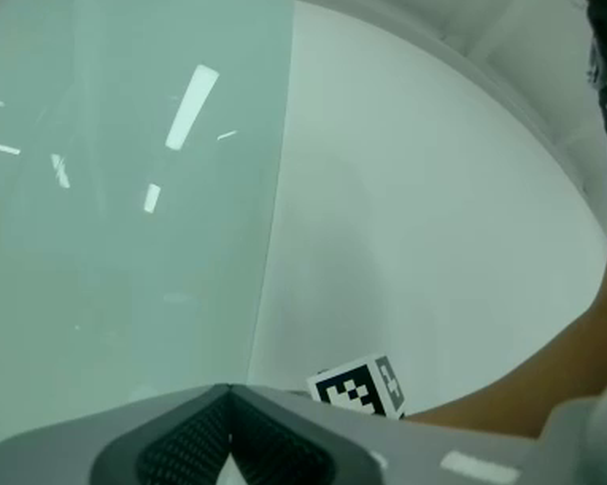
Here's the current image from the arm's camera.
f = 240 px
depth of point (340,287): 16.6 in
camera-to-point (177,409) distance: 2.6 in
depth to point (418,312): 17.9 in
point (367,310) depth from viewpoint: 16.6 in
